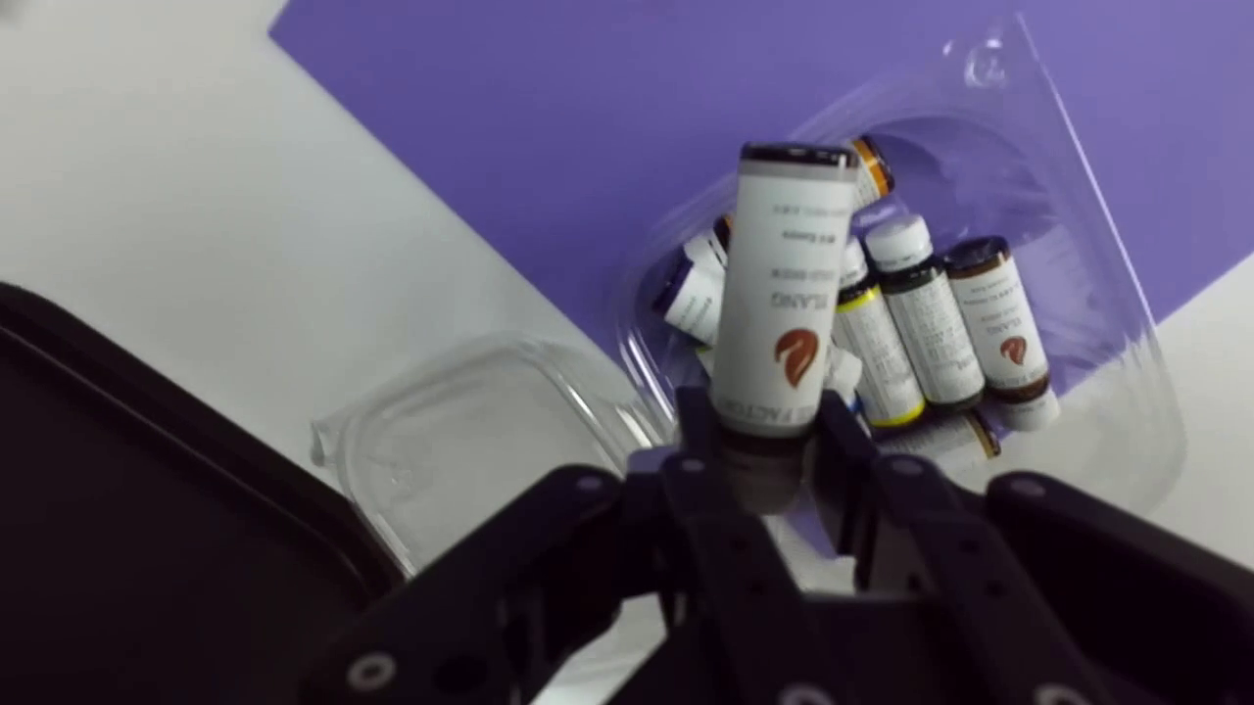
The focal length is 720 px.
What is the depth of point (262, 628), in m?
0.332
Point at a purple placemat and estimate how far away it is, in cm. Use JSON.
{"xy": [563, 109], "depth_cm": 27.3}
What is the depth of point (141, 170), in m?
0.291
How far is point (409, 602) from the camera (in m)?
0.091
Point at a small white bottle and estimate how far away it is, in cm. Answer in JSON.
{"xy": [798, 179], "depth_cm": 14.1}
